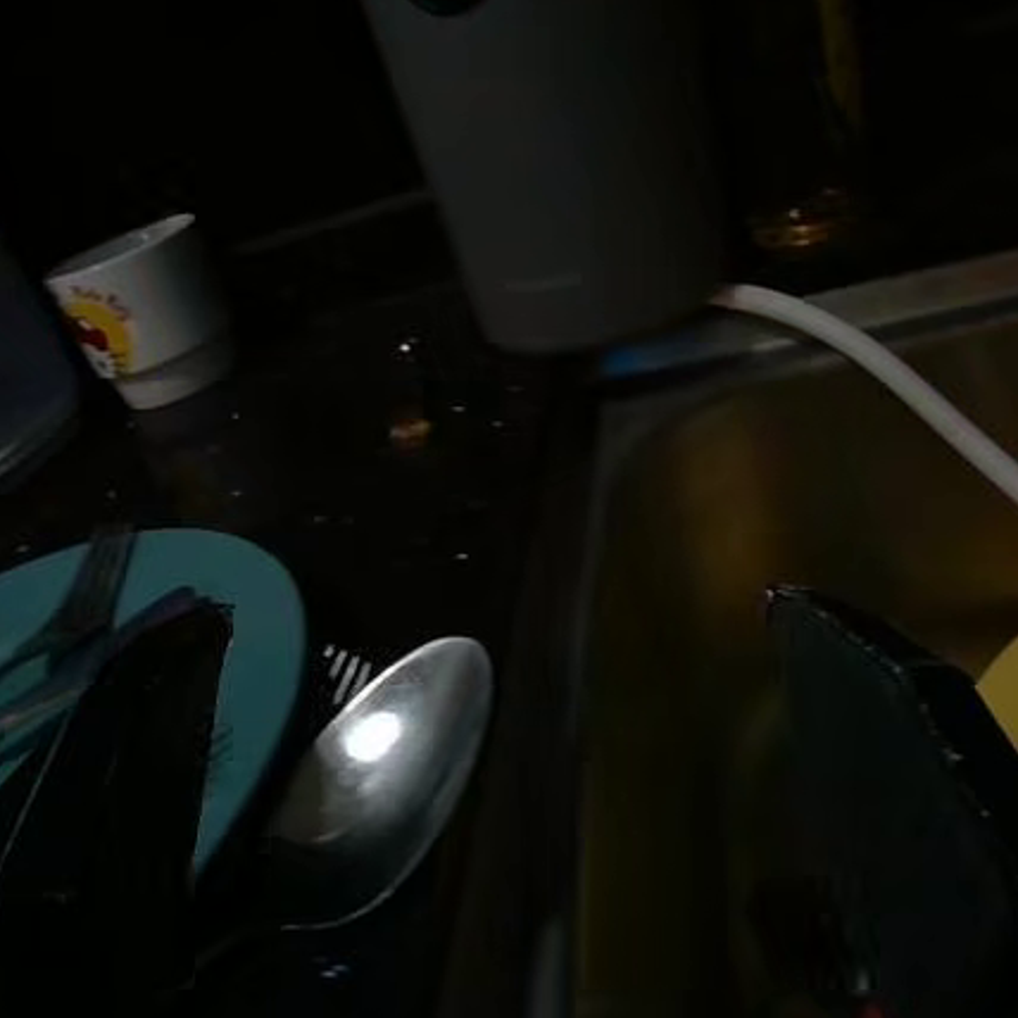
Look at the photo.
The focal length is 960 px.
**Question:** Exceeds 2 centimetres in width: the spoon located at (376, 767)?
(A) Yes
(B) No
**Answer:** A

**Question:** Length of the spoon located at (376, 767)?
(A) 6.3 centimetres
(B) 3.6 centimetres
**Answer:** A

**Question:** Tell me the distance from the viewpoint to the spoon located at (376, 767).
(A) 18.8 centimetres
(B) 8.9 centimetres
**Answer:** A

